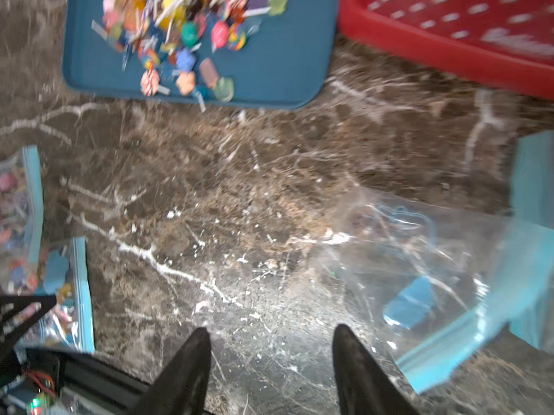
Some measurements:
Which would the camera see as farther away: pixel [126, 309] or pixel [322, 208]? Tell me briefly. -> I'd go with pixel [126, 309].
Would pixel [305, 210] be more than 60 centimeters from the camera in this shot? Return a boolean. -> false
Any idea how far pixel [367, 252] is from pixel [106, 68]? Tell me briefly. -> 40.4 centimeters or so.
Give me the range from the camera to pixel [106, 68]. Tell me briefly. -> Depth: 31.5 centimeters.
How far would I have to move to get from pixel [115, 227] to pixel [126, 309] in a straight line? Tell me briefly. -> They're about 10.8 centimeters apart.
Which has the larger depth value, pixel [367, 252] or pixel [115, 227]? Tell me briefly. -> I'd go with pixel [115, 227].
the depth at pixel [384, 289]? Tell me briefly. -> 23.6 centimeters from the camera.
